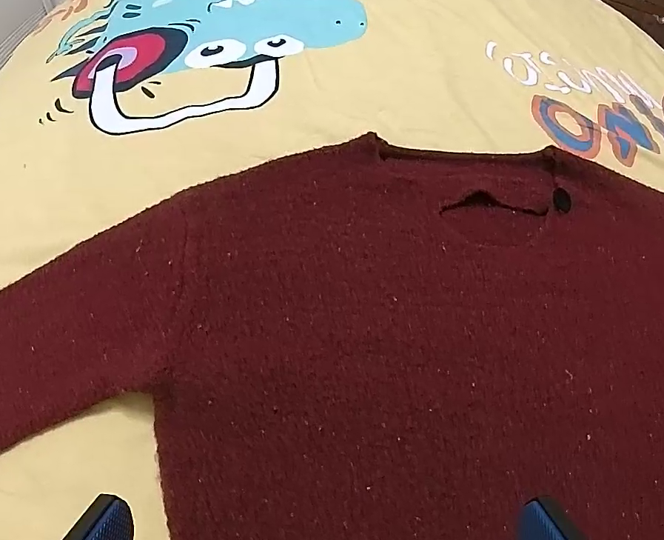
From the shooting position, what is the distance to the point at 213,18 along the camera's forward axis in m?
0.657

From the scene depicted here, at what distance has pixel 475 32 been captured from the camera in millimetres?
600

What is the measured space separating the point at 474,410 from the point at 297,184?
22.3cm

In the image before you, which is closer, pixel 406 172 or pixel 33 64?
pixel 406 172

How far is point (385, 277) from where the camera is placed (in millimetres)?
326

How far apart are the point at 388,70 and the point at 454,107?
0.102 metres

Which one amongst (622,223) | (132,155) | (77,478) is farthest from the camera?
(132,155)

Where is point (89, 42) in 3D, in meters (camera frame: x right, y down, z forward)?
(-0.425, -0.440, 0.673)

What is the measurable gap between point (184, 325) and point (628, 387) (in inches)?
12.68

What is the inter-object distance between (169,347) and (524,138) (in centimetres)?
38.9

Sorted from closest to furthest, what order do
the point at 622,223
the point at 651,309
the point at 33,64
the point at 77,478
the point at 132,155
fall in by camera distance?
the point at 77,478 < the point at 651,309 < the point at 622,223 < the point at 132,155 < the point at 33,64

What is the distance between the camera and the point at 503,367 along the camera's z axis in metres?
0.285

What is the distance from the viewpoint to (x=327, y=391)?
278 mm

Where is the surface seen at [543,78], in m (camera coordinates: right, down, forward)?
(0.273, -0.265, 0.519)

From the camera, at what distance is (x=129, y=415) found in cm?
27.7

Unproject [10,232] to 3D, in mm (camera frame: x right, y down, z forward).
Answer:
(-337, -59, 397)

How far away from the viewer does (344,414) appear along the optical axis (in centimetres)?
27.0

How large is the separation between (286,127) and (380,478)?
34.1 centimetres

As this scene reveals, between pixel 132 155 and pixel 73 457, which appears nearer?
pixel 73 457

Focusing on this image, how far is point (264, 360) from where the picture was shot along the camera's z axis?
0.289 m

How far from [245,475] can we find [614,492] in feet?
0.797

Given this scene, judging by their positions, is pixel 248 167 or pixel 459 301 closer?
pixel 459 301

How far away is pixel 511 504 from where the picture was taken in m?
0.232
